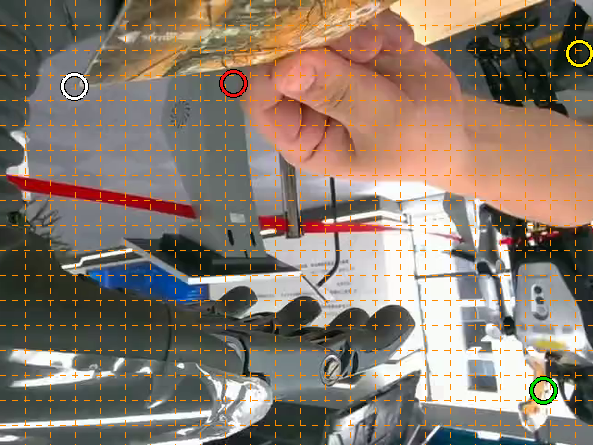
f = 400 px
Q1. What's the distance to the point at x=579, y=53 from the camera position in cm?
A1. 88 centimetres from the camera.

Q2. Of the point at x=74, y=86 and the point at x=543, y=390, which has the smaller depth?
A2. The point at x=543, y=390.

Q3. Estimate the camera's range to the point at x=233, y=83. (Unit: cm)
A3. That's 136 centimetres.

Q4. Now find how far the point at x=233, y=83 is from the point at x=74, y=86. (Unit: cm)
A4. Around 120 centimetres, point to point.

